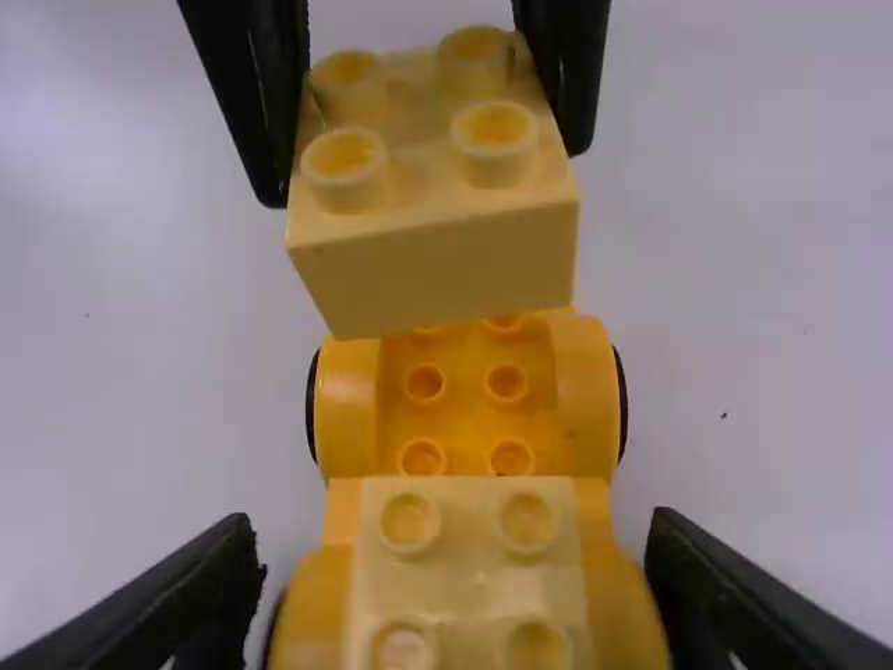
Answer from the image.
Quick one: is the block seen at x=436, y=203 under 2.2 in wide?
Yes
